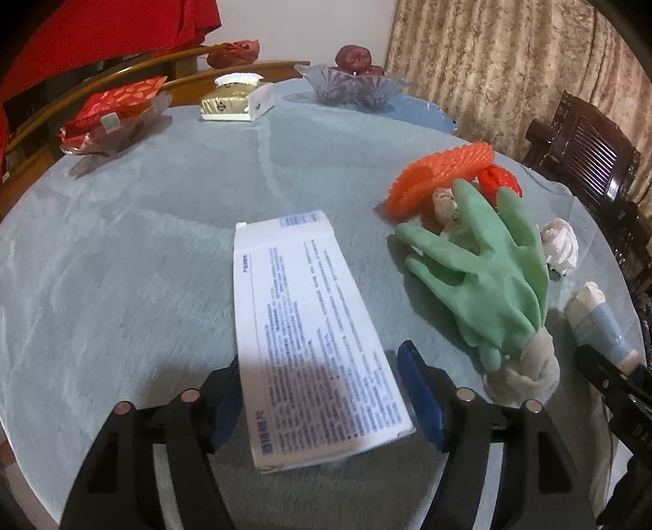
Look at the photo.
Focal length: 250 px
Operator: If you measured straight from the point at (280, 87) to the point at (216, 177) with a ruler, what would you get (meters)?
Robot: approximately 0.609m
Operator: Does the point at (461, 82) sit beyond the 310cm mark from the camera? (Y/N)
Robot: N
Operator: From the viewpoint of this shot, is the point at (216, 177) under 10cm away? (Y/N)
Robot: N
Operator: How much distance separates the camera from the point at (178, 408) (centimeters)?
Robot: approximately 6.2cm
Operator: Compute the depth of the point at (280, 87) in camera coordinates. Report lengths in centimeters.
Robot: approximately 62.8cm
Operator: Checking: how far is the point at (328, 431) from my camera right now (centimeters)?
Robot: approximately 7.2cm
